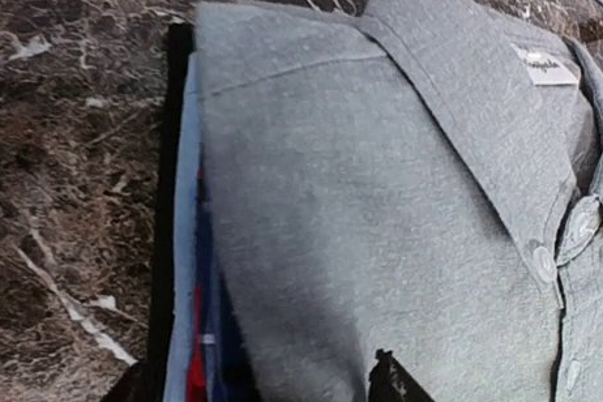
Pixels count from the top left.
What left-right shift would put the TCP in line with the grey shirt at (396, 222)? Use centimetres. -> 3.1 centimetres right
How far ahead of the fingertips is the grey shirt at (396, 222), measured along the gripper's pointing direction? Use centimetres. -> approx. 2.4 centimetres
